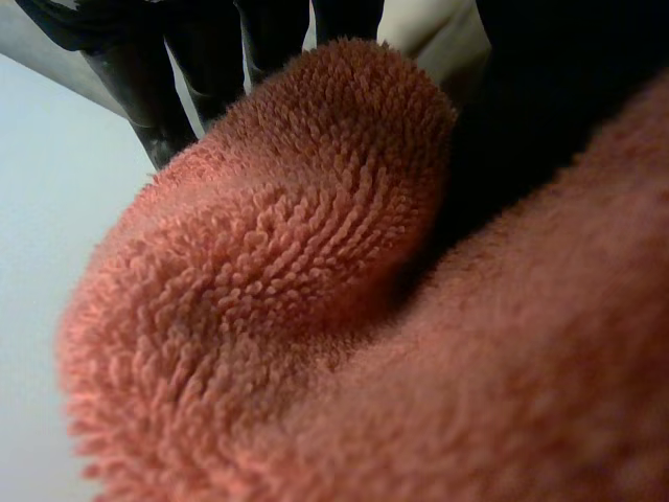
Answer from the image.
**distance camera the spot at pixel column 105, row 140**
About 480 mm.

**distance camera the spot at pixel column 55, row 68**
About 473 mm.

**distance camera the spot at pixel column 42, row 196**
About 426 mm.

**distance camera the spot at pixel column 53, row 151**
About 457 mm.

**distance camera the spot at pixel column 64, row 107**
About 471 mm.

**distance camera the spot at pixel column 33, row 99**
About 463 mm.

